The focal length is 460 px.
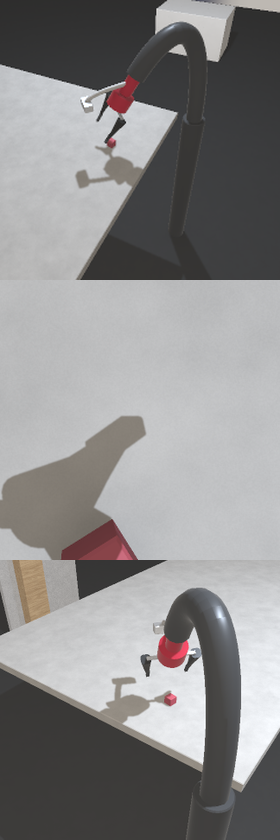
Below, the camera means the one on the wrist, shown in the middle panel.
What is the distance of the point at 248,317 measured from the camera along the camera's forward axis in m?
0.197

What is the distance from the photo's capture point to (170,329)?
0.633 feet

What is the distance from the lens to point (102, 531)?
7.22 inches

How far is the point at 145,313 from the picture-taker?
0.191 metres

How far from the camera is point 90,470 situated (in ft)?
0.628

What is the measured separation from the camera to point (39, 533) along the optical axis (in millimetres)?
190

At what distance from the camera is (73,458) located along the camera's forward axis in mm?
190

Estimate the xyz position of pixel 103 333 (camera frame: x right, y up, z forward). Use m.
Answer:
(-0.015, 0.036, 0.189)

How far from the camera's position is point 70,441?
19.0cm

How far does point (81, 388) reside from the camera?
18.9cm
